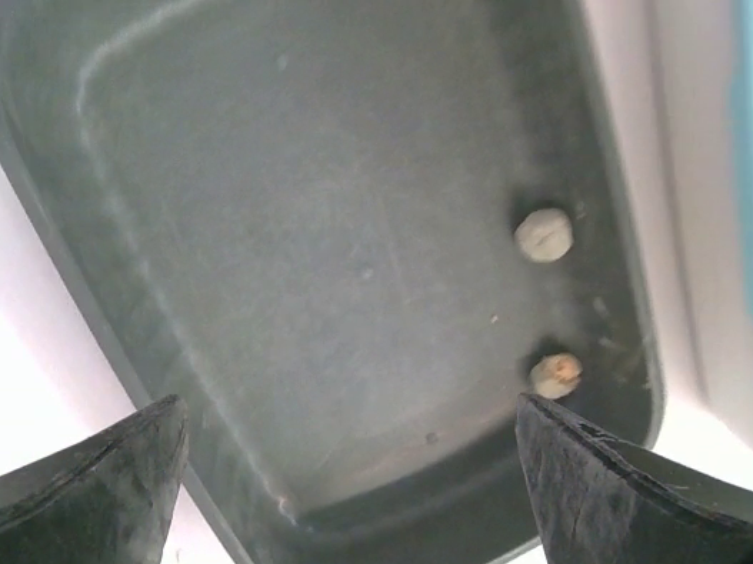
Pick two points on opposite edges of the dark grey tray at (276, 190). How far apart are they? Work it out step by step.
True size ~ 25.9 cm
Edges: (93, 328), (621, 203)
Apparent size = sqrt((621 - 93)**2 + (328 - 203)**2) = 543 px
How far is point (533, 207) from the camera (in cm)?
32.6
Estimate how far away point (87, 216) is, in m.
0.258
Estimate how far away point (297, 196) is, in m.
0.301
